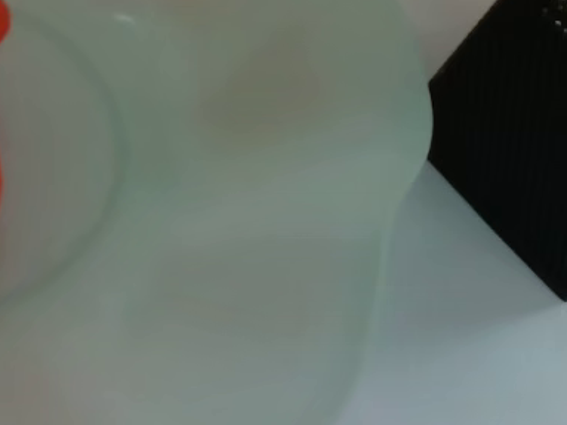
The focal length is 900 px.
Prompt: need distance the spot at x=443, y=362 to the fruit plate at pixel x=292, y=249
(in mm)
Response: 50

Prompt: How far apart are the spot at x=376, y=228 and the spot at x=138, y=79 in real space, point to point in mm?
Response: 79

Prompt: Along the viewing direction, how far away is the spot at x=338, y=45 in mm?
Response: 256

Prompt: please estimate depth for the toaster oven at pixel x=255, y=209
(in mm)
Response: not in frame

